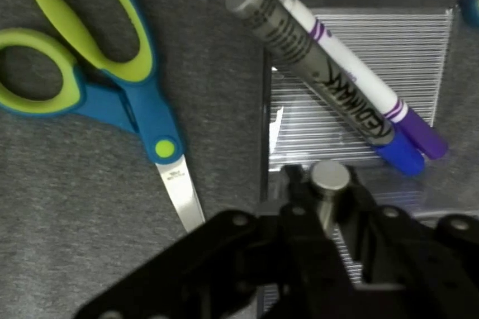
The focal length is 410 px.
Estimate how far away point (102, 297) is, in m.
0.089
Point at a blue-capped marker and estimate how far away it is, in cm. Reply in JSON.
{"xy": [253, 4], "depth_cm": 13.4}
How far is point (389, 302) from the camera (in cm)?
9.1
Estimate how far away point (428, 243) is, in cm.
10.4
